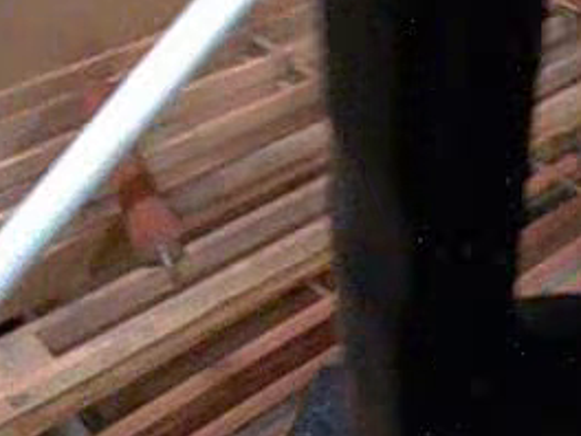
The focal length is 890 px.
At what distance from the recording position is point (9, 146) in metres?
0.588

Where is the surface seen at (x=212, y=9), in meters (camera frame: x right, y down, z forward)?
(-0.033, -0.093, 0.435)

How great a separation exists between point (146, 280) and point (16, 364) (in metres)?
0.072

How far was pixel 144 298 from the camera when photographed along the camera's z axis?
453 mm

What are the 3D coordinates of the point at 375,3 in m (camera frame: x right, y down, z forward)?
(0.005, -0.011, 0.047)

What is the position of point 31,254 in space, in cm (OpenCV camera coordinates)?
(-11.4, 1.8, 43.1)

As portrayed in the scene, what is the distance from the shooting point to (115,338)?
0.433 meters

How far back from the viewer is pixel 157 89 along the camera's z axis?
1.421 ft

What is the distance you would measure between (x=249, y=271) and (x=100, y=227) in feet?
0.285

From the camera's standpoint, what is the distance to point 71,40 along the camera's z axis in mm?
677

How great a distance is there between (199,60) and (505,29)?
1.303 ft

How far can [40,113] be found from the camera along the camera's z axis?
601mm

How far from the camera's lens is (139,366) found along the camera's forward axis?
441 mm

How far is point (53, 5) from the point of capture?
656mm

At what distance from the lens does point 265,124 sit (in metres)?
0.577
